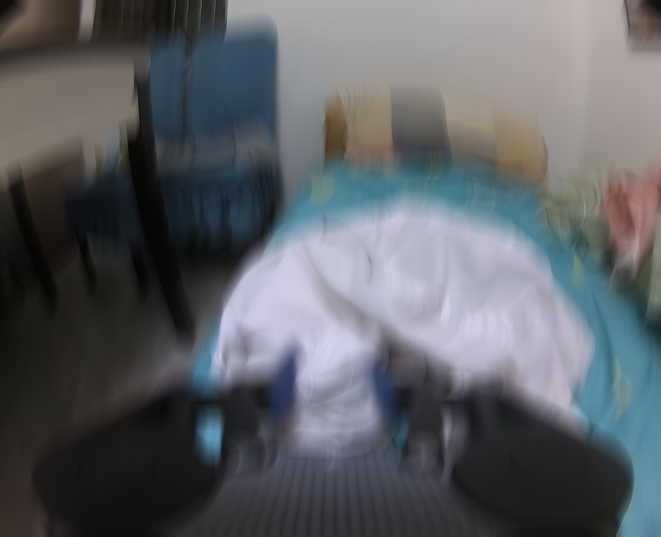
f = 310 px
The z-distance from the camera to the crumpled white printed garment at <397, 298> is 18.7 centimeters.
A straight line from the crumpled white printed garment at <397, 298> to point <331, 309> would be 4.3 centimeters long.
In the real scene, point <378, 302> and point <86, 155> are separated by 182.9 centimeters, point to point.
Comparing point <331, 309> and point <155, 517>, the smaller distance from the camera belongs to point <155, 517>.
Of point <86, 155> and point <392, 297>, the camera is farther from point <86, 155>.
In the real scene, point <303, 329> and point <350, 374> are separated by 4.4 centimeters, point to point.
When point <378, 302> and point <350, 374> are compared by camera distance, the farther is point <378, 302>.
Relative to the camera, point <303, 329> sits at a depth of 18.4 centimeters.
